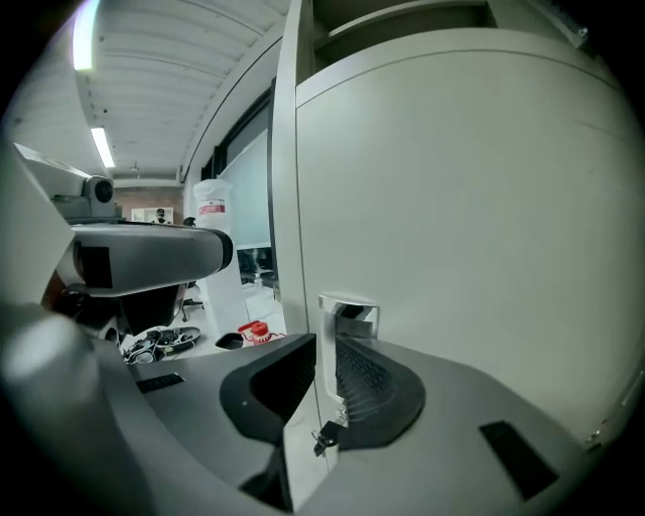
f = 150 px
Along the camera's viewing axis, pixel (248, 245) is 1.67 m out.
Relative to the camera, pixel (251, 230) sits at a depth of 1.58 m.
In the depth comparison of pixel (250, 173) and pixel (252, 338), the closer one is pixel (252, 338).
